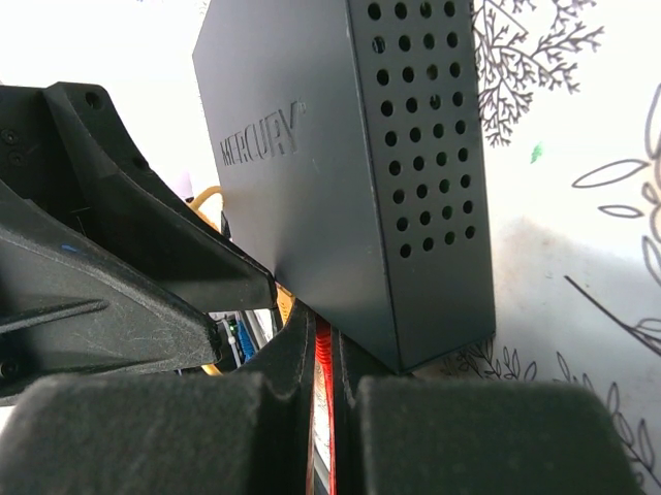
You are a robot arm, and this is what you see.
please estimate depth for the surface at (60,147)
(Unit: inches) 6 inches
how far away is the surface at (427,60) from the camera in this shot
(Unit: inches) 3 inches
Which is closest to the camera between the surface at (212,140) and the surface at (185,292)? The surface at (185,292)
